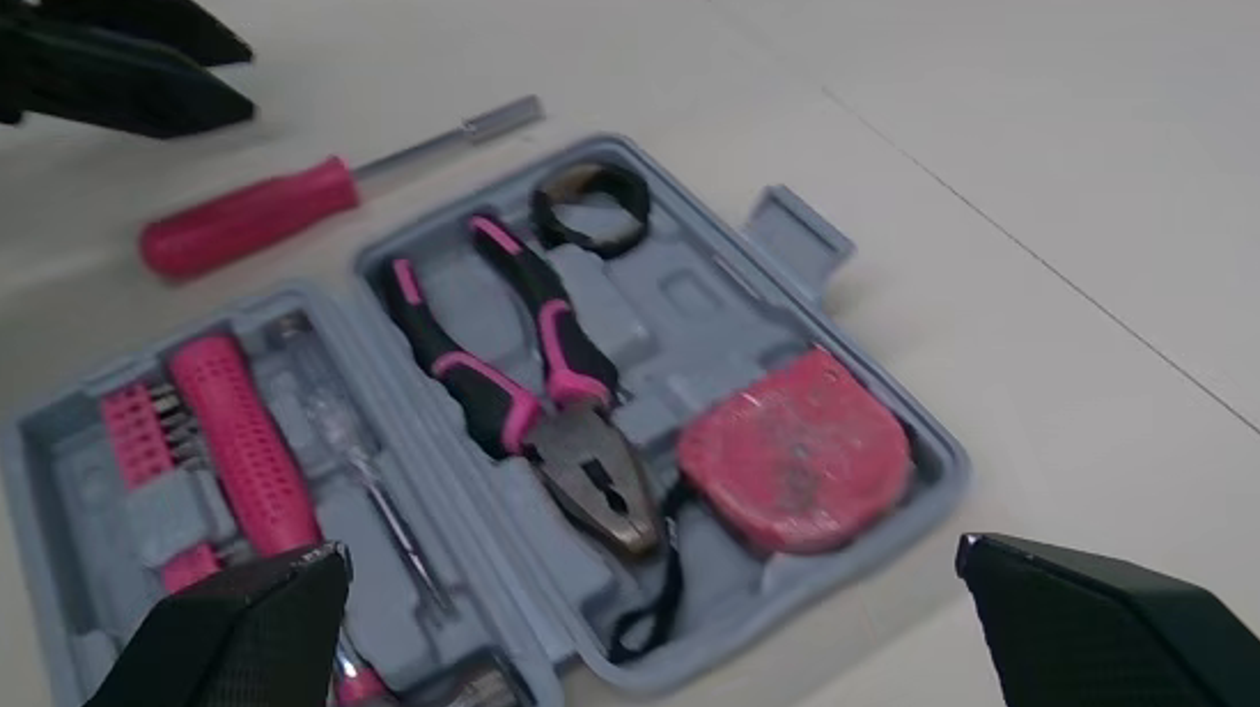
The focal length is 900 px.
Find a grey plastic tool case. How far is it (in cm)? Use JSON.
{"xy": [710, 306], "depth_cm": 29.7}
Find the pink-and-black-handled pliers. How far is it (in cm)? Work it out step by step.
Position in the image: (581, 457)
Endpoints: (472, 436), (602, 354)
Apparent span = √((602 - 472)² + (436 - 354)²) = 154 px
True span ≈ 4.7 cm
Distance = focal length × true span / apparent span = 900 × 4.7 / 154 = 27.5 cm
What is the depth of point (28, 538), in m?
0.26
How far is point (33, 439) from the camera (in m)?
0.30
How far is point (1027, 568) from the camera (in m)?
0.09
